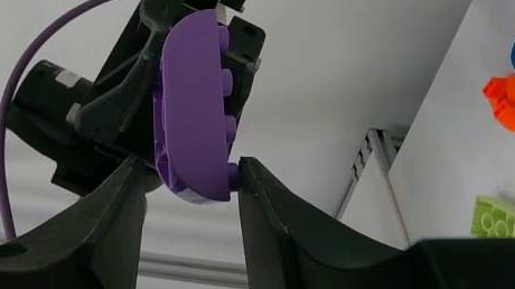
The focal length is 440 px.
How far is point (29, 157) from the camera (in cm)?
73.9
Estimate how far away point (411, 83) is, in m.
0.59
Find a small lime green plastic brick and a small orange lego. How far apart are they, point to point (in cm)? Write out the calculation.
Small lime green plastic brick: at (498, 217), depth ≈ 31.5 cm
Small orange lego: at (513, 94), depth ≈ 32.6 cm
Gap across the image ≈ 9.1 cm
Depth gap = 32.6 - 31.5 = 1.1 cm
Straight-line distance = sqrt(gap across the image^2 + depth gap^2) = sqrt(9.1^2 + 1.1^2) = 9.2 cm
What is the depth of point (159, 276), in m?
0.75
